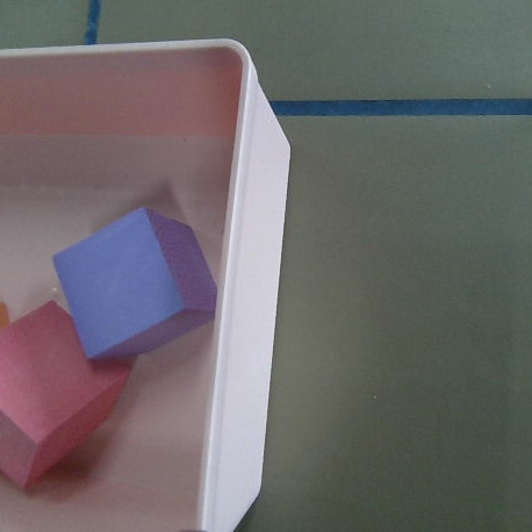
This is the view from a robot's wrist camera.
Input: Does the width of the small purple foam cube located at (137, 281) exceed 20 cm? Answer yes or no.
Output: No
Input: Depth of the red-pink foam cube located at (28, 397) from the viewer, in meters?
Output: Somewhere near 0.275 m.
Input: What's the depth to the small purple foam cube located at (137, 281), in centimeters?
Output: I'd say 28.4 cm.
